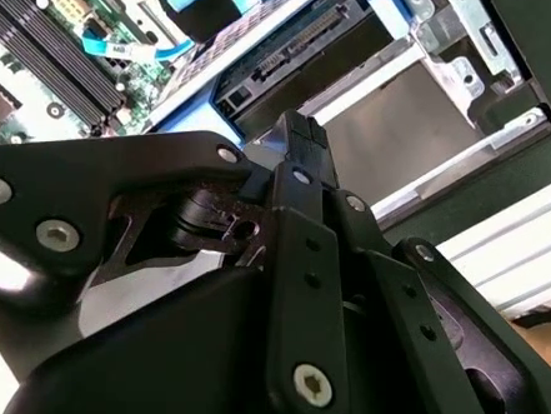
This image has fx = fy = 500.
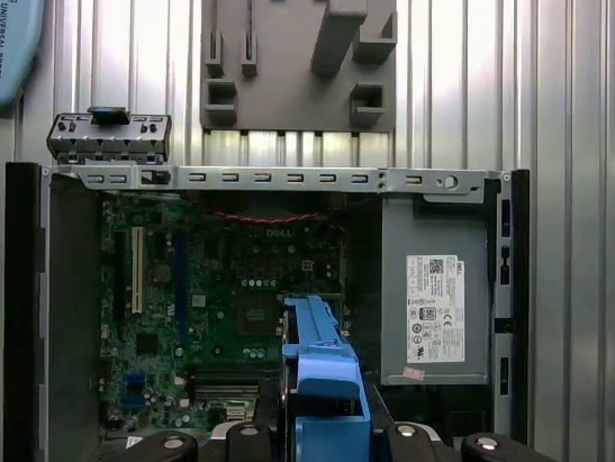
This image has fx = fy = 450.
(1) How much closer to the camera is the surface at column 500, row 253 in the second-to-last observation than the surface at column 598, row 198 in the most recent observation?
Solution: 7.9 cm.
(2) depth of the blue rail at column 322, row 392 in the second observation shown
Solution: Roughly 12.7 cm.
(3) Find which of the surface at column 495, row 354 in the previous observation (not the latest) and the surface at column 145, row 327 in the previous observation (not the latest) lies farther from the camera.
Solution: The surface at column 495, row 354 in the previous observation (not the latest).
